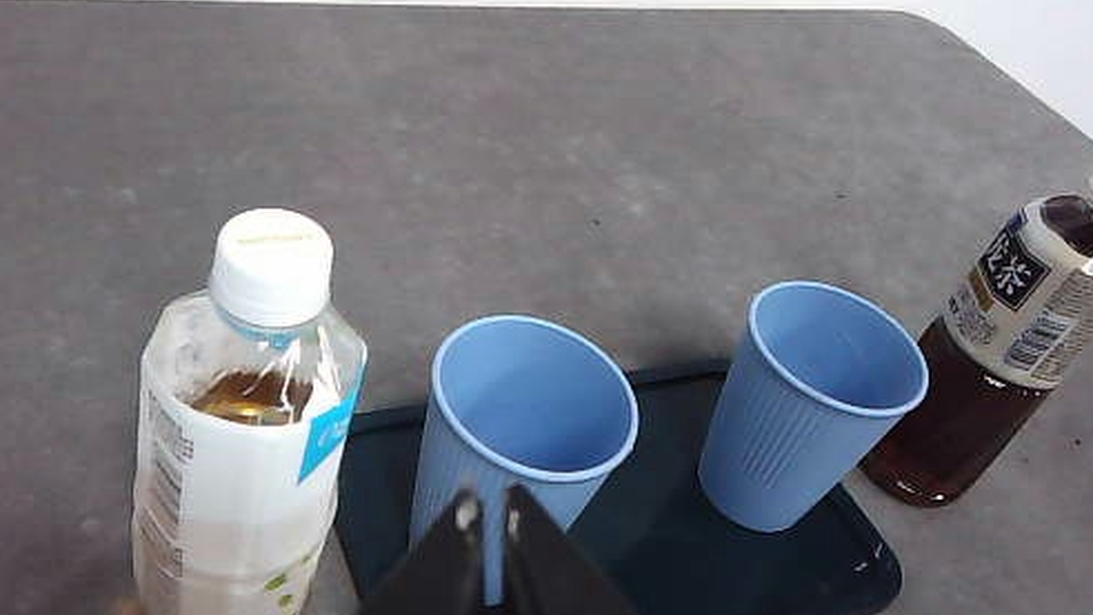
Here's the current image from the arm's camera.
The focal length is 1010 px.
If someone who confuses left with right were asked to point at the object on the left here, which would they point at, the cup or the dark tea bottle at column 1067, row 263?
The dark tea bottle
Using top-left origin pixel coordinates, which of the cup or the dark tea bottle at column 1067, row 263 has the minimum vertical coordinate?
The dark tea bottle
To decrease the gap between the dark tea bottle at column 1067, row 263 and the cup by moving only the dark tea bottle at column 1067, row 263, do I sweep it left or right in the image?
Left
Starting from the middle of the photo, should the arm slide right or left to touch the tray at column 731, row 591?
Right
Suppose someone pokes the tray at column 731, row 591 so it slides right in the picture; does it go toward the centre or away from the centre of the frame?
Away from the centre
